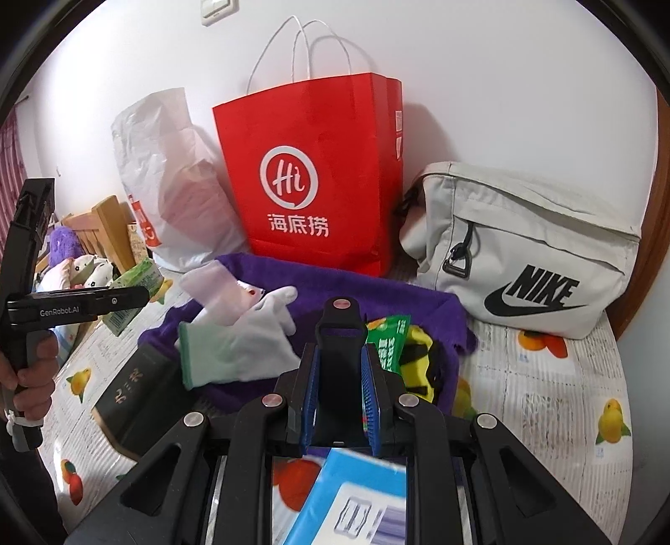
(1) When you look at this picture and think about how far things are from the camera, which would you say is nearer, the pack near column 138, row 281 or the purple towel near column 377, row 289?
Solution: the pack
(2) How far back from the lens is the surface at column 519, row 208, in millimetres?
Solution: approx. 218 millimetres
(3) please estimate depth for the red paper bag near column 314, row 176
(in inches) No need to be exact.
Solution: approx. 11 inches
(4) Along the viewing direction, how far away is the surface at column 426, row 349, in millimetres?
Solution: approx. 237 millimetres
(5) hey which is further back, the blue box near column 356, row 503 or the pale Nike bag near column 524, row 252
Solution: the pale Nike bag
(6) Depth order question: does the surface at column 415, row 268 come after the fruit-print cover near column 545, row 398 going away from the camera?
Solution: yep
